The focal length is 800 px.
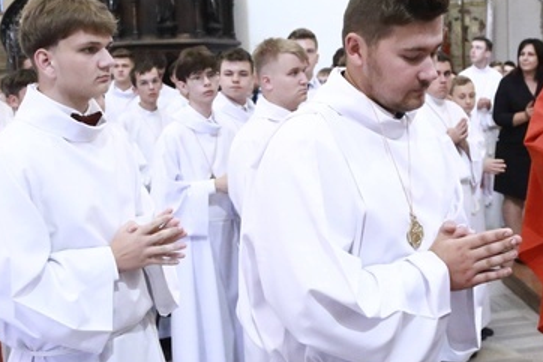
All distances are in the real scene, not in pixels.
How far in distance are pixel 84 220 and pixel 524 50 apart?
4.97 m

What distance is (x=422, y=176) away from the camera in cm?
203

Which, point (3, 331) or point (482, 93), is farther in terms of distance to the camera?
point (482, 93)

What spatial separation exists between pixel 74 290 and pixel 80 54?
27.4 inches

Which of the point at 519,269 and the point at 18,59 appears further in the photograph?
the point at 18,59

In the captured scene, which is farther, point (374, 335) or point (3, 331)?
point (3, 331)

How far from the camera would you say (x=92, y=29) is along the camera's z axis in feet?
7.90

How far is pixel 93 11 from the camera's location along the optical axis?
242 cm

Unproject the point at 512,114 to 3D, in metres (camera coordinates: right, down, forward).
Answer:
(1.92, -0.53, 6.34)

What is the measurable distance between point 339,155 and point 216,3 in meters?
6.97

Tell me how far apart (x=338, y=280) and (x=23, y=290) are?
3.12 ft

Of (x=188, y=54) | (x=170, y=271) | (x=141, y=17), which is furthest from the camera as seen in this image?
(x=141, y=17)

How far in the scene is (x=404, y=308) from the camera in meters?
1.76

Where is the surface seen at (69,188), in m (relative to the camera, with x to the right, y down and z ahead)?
(-0.58, 0.02, 2.36)

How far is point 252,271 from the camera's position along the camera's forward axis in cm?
195

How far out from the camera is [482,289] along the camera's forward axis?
15.3 ft

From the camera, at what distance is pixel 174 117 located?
444 cm

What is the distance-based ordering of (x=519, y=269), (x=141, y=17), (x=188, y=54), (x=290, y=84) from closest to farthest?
(x=290, y=84), (x=188, y=54), (x=519, y=269), (x=141, y=17)

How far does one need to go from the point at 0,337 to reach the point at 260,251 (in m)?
0.96

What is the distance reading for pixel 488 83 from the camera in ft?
27.1

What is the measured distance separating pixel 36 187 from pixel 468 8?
13.1m

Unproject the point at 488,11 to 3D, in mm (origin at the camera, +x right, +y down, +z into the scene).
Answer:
(3930, -3071, 14408)

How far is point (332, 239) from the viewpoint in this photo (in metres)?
1.80
